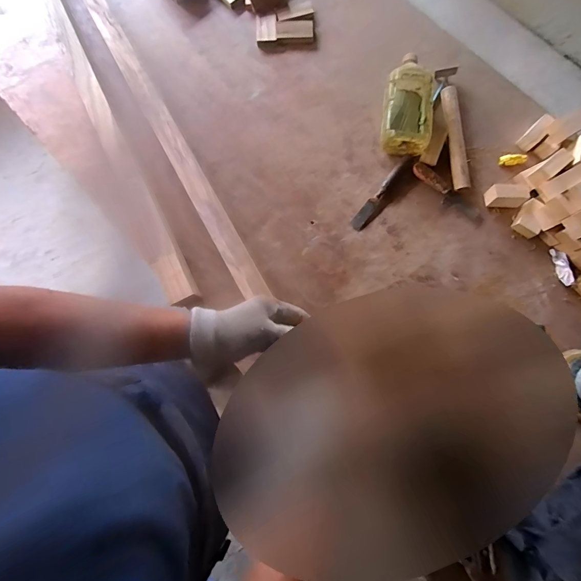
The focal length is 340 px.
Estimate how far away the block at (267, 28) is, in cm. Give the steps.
Opposite edges: (266, 15), (266, 42)
Actual span: about 6.2 cm
Apparent span = 42 - 15 = 27 px
Depth = focal length * actual span / apparent span = 340 * 6.2 / 27 = 78.1 cm
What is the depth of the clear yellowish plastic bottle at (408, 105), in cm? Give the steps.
Opposite edges: (412, 54), (402, 157)
Actual span: about 20.9 cm
Apparent span = sqrt((412 - 402)^2 + (157 - 54)^2) = 103 px
Depth = focal length * actual span / apparent span = 340 * 20.9 / 103 = 69.0 cm
